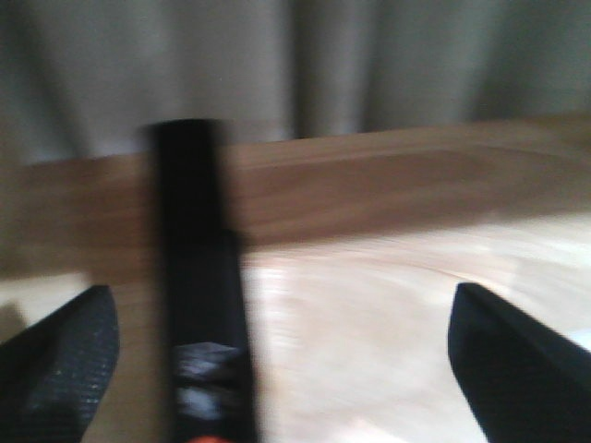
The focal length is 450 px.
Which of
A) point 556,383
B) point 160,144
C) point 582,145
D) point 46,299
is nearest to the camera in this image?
point 556,383

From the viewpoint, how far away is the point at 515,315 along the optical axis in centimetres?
8.6

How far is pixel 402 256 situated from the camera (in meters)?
0.255

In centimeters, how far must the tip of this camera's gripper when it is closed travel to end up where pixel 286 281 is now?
12.4

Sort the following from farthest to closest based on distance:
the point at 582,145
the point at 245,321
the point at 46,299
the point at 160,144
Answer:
the point at 582,145 > the point at 46,299 > the point at 160,144 > the point at 245,321

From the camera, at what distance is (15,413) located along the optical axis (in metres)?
0.066

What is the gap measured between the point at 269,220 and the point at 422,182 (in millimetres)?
103

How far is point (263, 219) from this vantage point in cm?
27.1

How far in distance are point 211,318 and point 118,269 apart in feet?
0.342

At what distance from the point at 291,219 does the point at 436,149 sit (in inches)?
4.69

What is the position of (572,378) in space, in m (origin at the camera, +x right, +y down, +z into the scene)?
(0.042, 0.026, 0.067)

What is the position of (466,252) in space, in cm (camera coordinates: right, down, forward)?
(10.3, 2.8, 25.6)

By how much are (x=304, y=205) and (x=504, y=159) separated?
0.142 metres

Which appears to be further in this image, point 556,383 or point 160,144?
point 160,144

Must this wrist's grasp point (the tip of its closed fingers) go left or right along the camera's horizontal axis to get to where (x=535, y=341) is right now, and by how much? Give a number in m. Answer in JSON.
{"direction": "right", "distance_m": 0.042}

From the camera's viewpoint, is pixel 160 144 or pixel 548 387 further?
pixel 160 144

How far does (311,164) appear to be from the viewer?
0.303 m

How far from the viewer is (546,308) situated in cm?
23.4

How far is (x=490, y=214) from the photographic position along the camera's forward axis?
27.4 cm

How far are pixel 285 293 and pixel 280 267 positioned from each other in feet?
0.053

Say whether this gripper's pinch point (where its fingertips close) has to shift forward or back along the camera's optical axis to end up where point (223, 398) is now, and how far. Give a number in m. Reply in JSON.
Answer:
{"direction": "forward", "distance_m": 0.036}

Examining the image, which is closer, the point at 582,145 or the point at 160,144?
the point at 160,144

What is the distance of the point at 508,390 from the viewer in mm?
81

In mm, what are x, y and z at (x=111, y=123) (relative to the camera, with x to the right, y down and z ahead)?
(-113, -52, 299)

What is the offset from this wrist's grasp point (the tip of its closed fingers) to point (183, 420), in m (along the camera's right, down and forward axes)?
(-0.034, 0.044, 0.036)

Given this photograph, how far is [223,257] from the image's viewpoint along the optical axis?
0.173 metres

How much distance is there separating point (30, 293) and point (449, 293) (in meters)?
0.217
